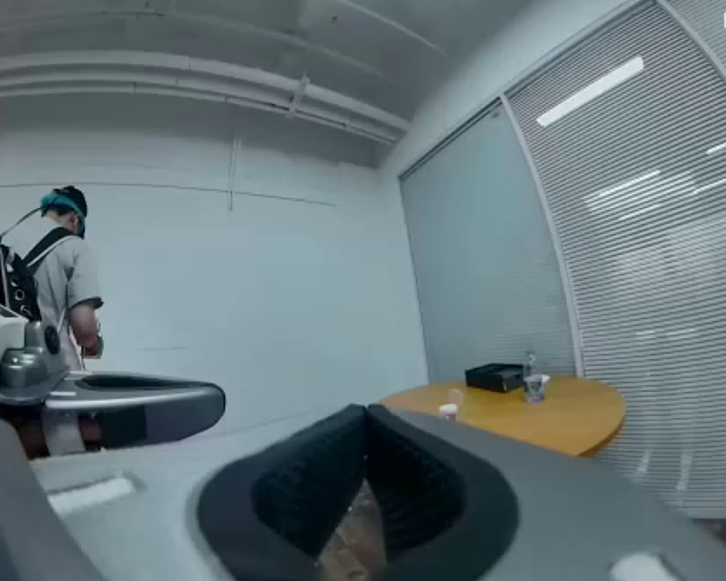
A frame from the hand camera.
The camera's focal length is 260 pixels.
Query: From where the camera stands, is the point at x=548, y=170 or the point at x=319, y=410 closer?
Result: the point at x=548, y=170
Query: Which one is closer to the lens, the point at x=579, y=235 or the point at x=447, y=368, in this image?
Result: the point at x=579, y=235
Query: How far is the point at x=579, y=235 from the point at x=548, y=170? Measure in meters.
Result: 0.38 m
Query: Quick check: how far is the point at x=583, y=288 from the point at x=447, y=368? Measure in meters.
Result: 1.06 m
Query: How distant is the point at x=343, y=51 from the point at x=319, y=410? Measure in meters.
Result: 2.98 m
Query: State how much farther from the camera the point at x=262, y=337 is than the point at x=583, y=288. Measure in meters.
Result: 0.65 m
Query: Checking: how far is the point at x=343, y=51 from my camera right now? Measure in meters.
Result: 1.81 m
